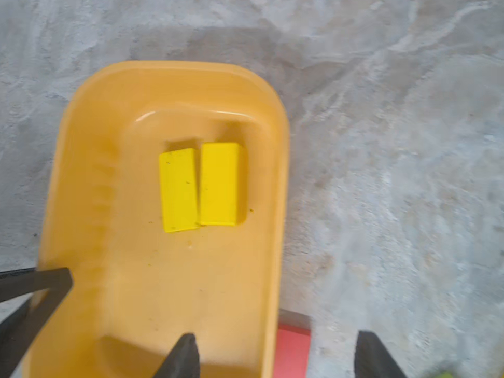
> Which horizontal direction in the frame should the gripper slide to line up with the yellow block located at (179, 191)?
Left
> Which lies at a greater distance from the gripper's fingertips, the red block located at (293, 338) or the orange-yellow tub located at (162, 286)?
The orange-yellow tub
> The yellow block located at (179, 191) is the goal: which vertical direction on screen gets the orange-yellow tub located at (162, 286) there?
Up
